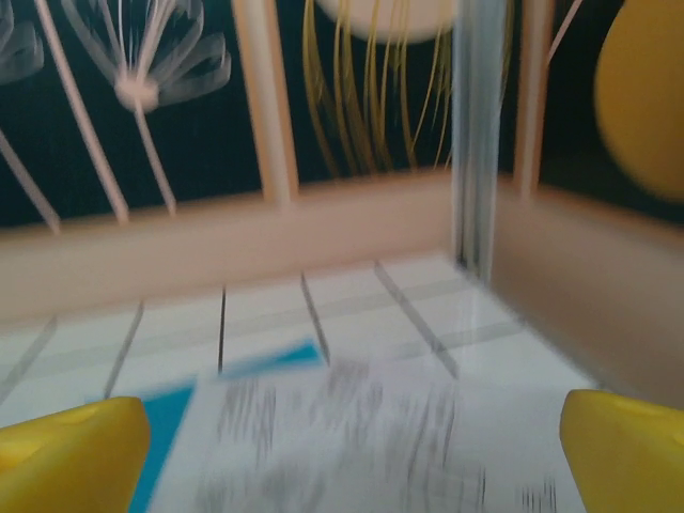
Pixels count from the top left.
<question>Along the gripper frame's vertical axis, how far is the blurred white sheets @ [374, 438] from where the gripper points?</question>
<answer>175 mm down</answer>
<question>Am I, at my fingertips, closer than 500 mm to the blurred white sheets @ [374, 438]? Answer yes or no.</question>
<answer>yes</answer>
